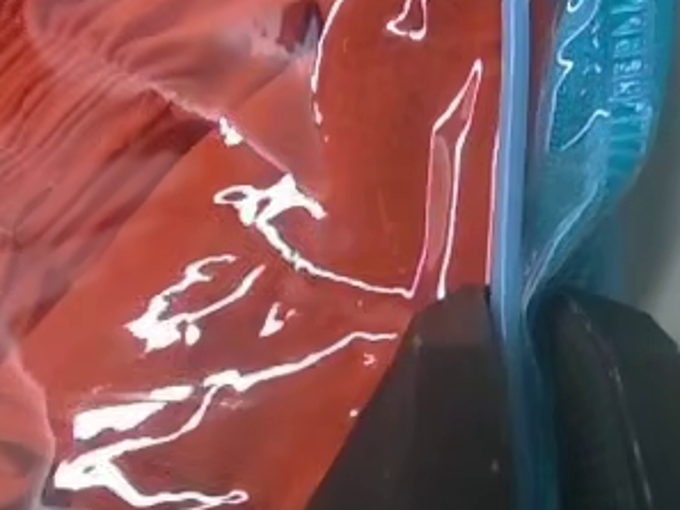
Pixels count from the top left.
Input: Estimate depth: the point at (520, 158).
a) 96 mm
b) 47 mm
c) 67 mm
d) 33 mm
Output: a) 96 mm
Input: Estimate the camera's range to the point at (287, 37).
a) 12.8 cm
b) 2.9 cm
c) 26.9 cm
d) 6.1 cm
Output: a) 12.8 cm
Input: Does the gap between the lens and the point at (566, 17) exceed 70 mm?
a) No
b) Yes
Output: b) Yes
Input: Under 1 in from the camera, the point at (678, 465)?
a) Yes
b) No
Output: b) No
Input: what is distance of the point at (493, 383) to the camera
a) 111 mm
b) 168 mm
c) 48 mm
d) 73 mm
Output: d) 73 mm
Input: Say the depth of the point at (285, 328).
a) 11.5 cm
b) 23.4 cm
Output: a) 11.5 cm
